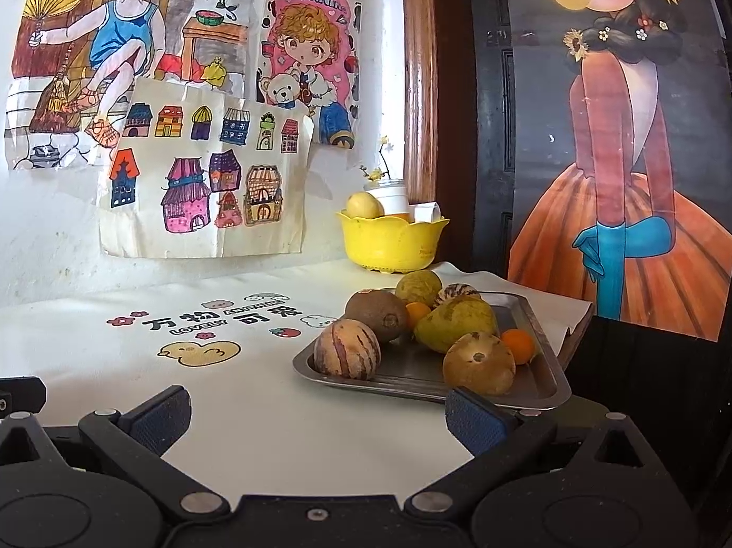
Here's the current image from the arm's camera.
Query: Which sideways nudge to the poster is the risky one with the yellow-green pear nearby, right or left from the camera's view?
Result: left
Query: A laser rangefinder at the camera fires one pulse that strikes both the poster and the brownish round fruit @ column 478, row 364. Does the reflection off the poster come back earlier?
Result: no
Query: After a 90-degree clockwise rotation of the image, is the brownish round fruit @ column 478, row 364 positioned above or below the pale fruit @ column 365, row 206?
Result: below
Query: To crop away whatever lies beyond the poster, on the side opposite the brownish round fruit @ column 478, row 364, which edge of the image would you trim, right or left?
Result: right
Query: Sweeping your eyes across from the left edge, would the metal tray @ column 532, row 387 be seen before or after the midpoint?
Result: after
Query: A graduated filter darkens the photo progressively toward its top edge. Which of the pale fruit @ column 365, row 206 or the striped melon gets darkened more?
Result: the pale fruit
